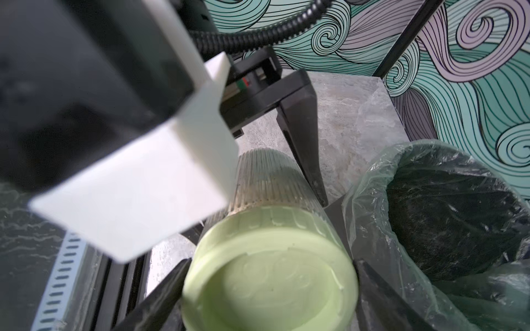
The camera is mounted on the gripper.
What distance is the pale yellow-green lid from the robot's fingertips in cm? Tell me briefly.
Close to 1.5 cm.
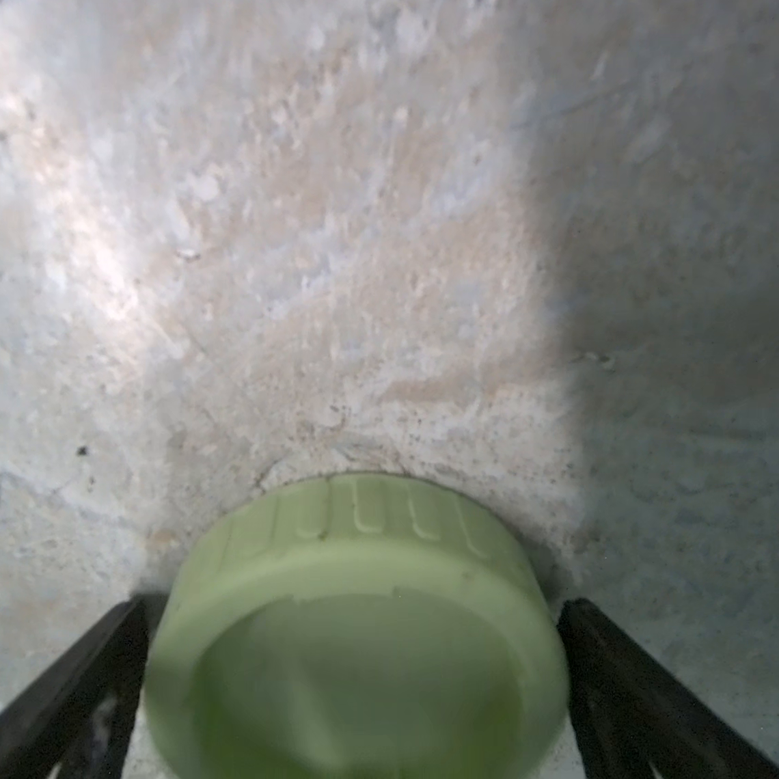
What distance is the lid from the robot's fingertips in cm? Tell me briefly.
Close to 0.9 cm.
